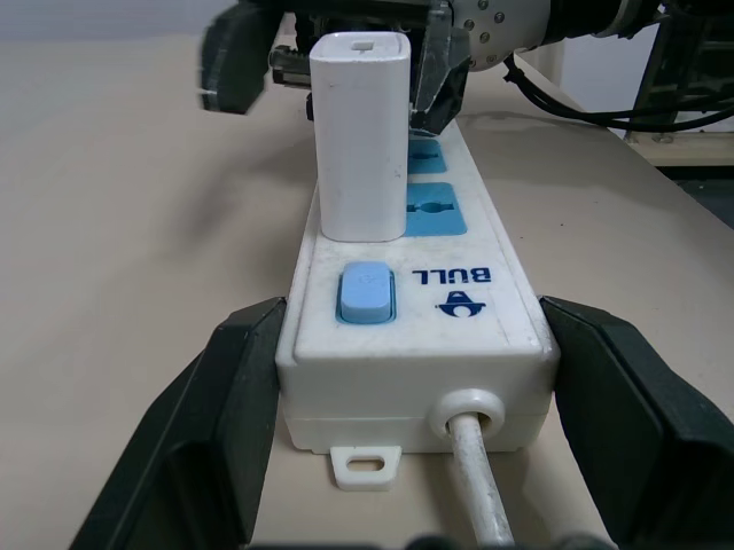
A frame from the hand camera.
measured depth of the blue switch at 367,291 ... 98mm
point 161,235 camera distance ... 184mm
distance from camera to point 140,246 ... 176mm
